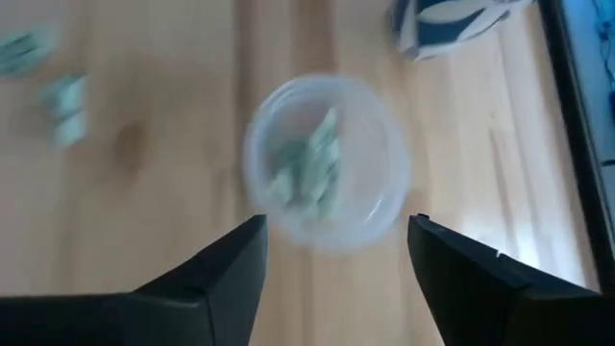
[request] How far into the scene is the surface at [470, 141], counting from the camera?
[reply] 31.2cm.
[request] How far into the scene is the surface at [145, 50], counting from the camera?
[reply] 20.5cm.
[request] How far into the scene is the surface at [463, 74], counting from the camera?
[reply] 32.8cm.
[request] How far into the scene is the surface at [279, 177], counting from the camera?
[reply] 22.4cm.
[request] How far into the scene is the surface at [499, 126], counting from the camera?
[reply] 33.4cm.
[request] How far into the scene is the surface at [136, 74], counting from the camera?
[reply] 20.1cm.
